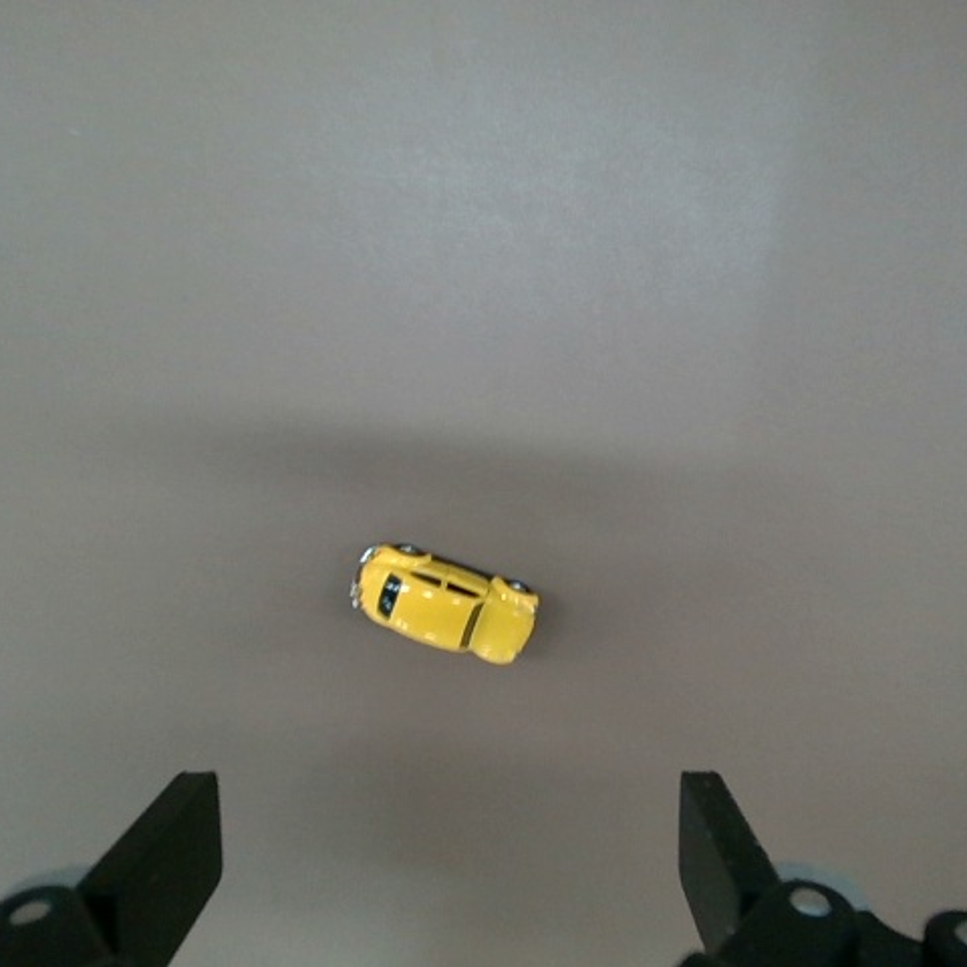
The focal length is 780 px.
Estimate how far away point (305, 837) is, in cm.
51.6
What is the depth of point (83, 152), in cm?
41.5
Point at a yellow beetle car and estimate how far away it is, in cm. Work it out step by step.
Location: (440, 603)
Edge pixels: (357, 574), (531, 632)
Apparent span = √((531 − 357)² + (632 − 574)²) = 183 px
Actual span ≈ 10.7 cm
Depth = focal length × actual span / apparent span = 780 × 10.7 / 183 = 45.6 cm
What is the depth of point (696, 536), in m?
0.47
